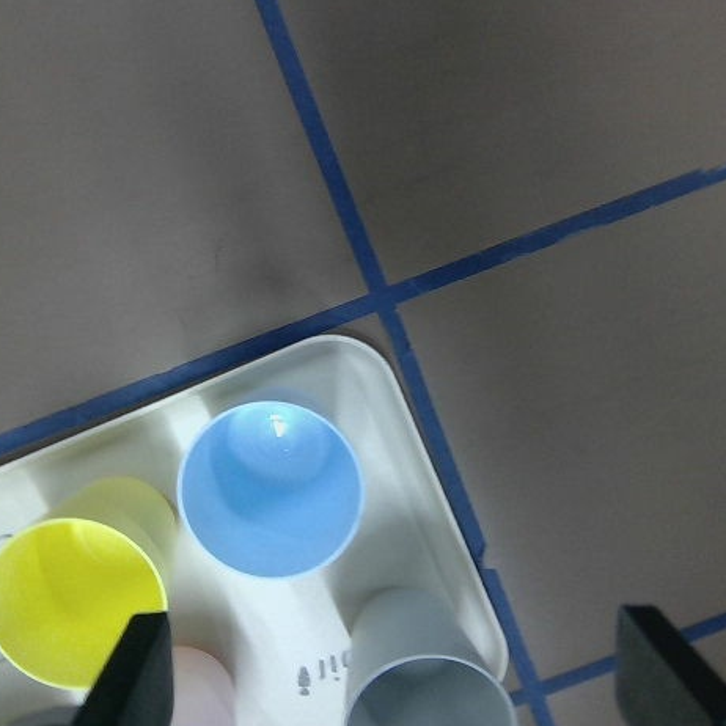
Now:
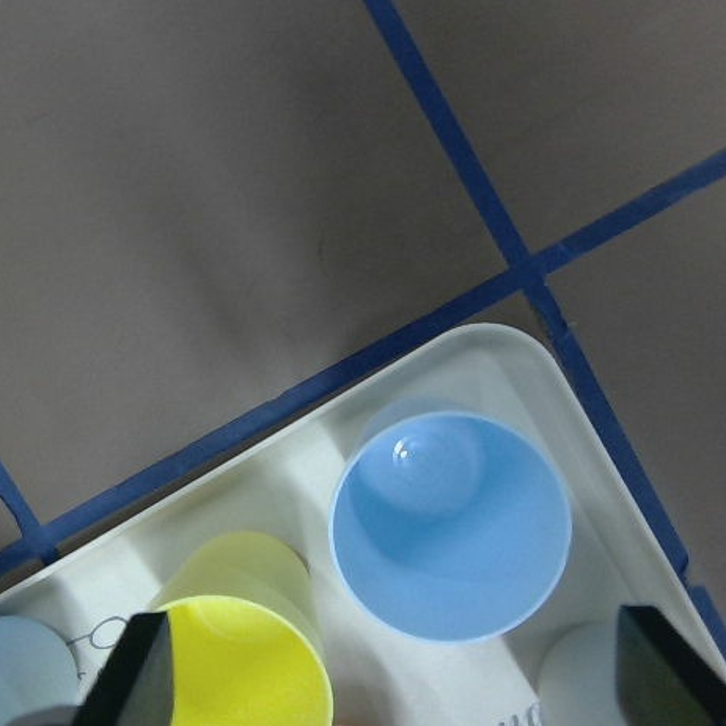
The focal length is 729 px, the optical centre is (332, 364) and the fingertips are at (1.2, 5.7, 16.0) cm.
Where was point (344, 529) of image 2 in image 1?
[196, 483]
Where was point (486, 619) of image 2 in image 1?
[294, 565]
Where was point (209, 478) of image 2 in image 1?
[101, 430]
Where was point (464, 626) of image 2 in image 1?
[277, 568]
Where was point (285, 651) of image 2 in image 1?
[141, 575]
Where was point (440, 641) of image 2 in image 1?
[257, 578]
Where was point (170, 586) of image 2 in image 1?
[53, 511]
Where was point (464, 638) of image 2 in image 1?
[274, 577]
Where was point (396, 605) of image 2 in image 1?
[228, 547]
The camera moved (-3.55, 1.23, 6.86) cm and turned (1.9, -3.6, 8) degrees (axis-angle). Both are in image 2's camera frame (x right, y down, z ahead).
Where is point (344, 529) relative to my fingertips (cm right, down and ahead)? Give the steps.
Same point in image 1: (196, 483)
Lens distortion: small
Without the rotation = (196, 483) rotated by (-1.9, 3.6, -8) degrees = (262, 521)
Shift in x = 262 - 344 = -82 px
Pixels from centre = 262 - 332 = -70 px
Depth = (focal length · move right - pixels from centre · move ahead) / shift = (729 · (-3.55) - (-70) · 6.86) / (-82) = (-2587.95 - (-480.2)) / (-82) = -2107.75 / (-82) = 25.7 cm
Right of the camera = (x - centre x) · depth / focal length = (344 - 332) · 25.7 / 729 = 0.4 cm
Down from the camera = (y - centre y) · depth / focal length = (529 - 364) · 25.7 / 729 = 5.8 cm
From the fingertips = (right, down, depth) - fingertips = (0.4, 5.8, 25.7) - (1.2, 5.7, 16.0) = (-0.8, 0.1, 9.7) cm
Is that point where the fingertips would close? no
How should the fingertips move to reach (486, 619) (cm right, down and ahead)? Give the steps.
Same point in image 1: (294, 565)
Lens distortion: small
Without the rotation = (294, 565) rotated by (-1.9, 3.6, -8) degrees = (370, 591)
Shift in x = 370 - 486 = -116 px
Pixels from centre = 370 - 332 = 38 px
Depth = (focal length · move right - pixels from centre · move ahead) / shift = (729 · (-3.55) - 38 · 6.86) / (-116) = (-2587.95 - 260.68) / (-116) = -2848.63 / (-116) = 24.6 cm
Right of the camera = (x - centre x) · depth / focal length = (486 - 332) · 24.6 / 729 = 5.2 cm
Down from the camera = (y - centre y) · depth / focal length = (619 - 364) · 24.6 / 729 = 8.6 cm
From the fingertips = (right, down, depth) - fingertips = (5.2, 8.6, 24.6) - (1.2, 5.7, 16.0) = (4.0, 2.9, 8.6) cm
Is that point where the fingertips would close? no
